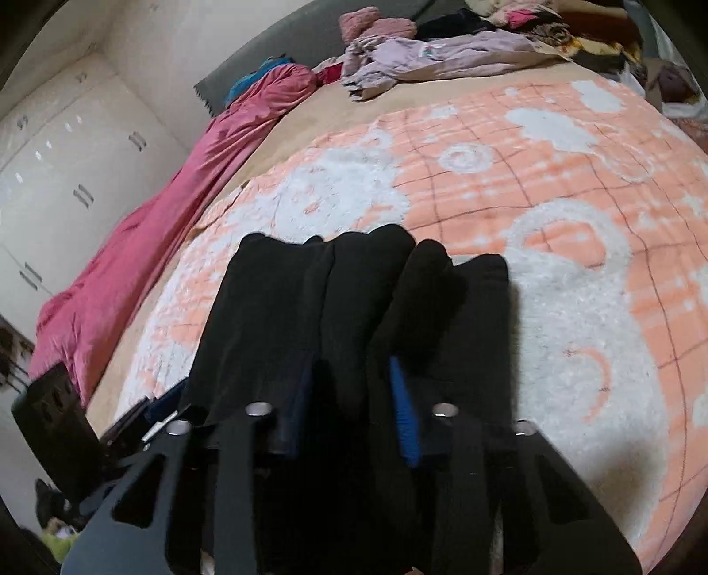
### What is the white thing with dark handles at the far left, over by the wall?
cabinet or wardrobe doors

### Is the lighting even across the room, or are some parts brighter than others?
The room is lit by soft daylight, with the bed fairly bright and the dark things in the foreground rather shadowy.

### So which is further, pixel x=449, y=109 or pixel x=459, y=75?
pixel x=459, y=75

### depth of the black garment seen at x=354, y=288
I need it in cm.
15.1 cm

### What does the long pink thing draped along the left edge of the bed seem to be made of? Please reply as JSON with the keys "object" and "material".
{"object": "long pink drape", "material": "fabric"}

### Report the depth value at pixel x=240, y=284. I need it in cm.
20.5 cm

